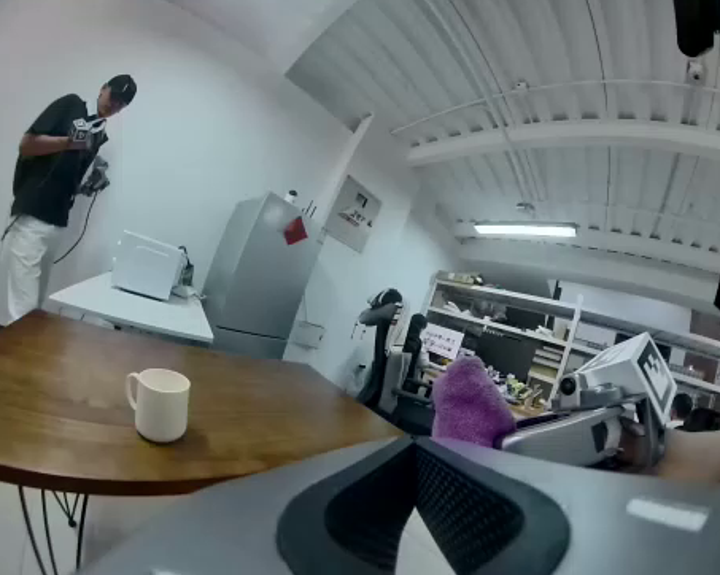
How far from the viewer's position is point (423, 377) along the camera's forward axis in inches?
79.25

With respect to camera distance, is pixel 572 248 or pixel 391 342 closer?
pixel 391 342

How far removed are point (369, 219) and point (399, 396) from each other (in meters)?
1.713

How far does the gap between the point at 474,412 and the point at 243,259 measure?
4.901ft

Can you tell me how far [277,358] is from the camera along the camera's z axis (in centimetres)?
166.9

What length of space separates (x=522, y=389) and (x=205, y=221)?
2976 mm

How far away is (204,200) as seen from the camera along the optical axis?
1676mm

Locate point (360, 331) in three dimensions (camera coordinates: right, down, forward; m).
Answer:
(-0.007, 0.471, 2.577)

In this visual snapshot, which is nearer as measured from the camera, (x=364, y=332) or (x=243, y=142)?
(x=243, y=142)

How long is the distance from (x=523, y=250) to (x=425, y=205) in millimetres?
1695

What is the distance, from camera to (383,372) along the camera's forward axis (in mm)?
1507

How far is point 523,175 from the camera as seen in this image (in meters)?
1.876

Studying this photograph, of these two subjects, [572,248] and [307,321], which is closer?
[307,321]

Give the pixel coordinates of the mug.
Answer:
[161,405]

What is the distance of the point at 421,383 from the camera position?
6.013 feet

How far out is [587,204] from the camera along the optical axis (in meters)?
1.813

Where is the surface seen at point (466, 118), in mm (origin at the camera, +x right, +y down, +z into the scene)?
(856, -1528, 1778)

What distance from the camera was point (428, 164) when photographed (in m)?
2.636
